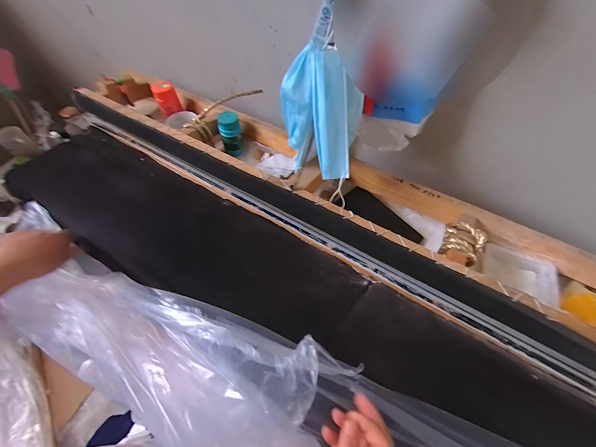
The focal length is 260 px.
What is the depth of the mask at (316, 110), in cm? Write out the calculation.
Endpoints: (324, 47), (296, 170)
Real size ~ 19.9 cm
Apparent size = sqrt((324 - 296)**2 + (170 - 47)**2) = 126 px
Depth = focal length * real size / apparent size = 260 * 19.9 / 126 = 41.1 cm
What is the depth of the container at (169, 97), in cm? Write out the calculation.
Endpoints: (159, 81), (174, 113)
Real size ~ 8.8 cm
Apparent size = sqrt((174 - 159)**2 + (113 - 81)**2) = 35 px
Depth = focal length * real size / apparent size = 260 * 8.8 / 35 = 65.4 cm
